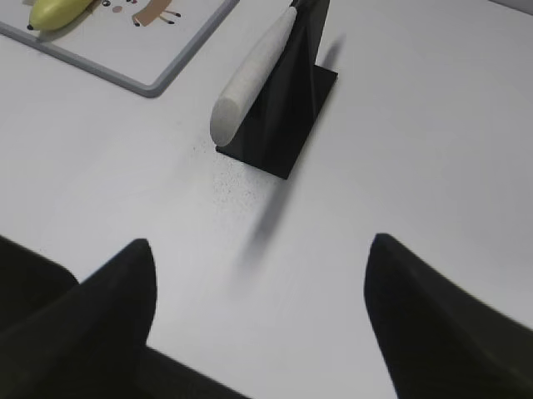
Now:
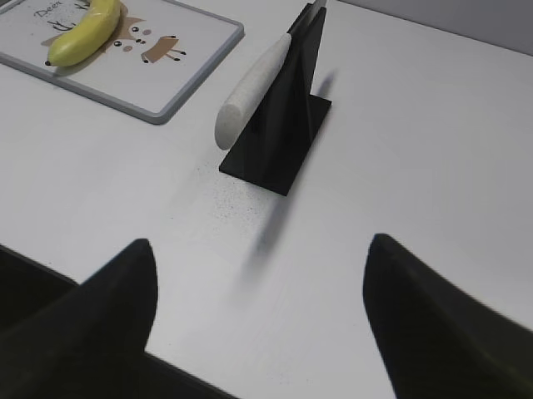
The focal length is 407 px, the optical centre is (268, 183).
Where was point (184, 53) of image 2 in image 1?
[179, 15]
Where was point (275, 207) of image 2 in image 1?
[274, 191]
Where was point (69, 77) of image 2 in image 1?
[54, 43]
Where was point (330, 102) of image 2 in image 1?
[335, 74]
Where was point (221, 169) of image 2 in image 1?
[218, 150]
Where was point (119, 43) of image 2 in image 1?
[108, 3]
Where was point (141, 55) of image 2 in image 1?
[132, 17]
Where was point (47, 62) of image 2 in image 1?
[29, 26]
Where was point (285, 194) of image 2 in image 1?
[285, 177]
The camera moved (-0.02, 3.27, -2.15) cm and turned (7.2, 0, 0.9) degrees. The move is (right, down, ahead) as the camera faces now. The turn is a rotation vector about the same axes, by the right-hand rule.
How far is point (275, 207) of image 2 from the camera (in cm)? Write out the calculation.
Match in image 1: (274, 191)
Lens distortion: small
Corrected for the turn = (274, 191) rotated by (-7.2, 0, -0.9) degrees = (275, 242)
Disparity in y = 242 - 207 = 35 px
Pixels from centre = 242 - 183 = 59 px
Depth = (focal length · move down - pixels from centre · move ahead) / disparity = (407 · 3.27 - 59 · (-2.15)) / 35 = (1330.89 - (-126.85)) / 35 = 1457.74 / 35 = 41.6 cm
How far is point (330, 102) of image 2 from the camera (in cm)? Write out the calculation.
Match in image 1: (335, 74)
Lens distortion: small
Corrected for the turn = (335, 74) rotated by (-7.2, 0, -0.9) degrees = (332, 126)
Disparity in y = 126 - 102 = 24 px
Pixels from centre = 126 - 183 = -57 px
Depth = (focal length · move down - pixels from centre · move ahead) / disparity = (407 · 3.27 - (-57) · (-2.15)) / 24 = (1330.89 - 122.55) / 24 = 1208.34 / 24 = 50.3 cm
